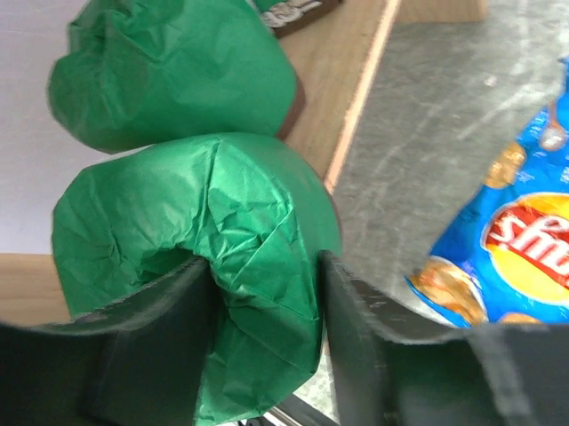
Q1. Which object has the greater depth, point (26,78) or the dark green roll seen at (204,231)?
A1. Farther: point (26,78)

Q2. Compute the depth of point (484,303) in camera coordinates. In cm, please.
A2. It's roughly 32.1 centimetres from the lens.

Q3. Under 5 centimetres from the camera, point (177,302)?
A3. no

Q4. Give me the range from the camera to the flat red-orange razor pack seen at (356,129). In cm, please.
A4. The camera can't see the flat red-orange razor pack from here.

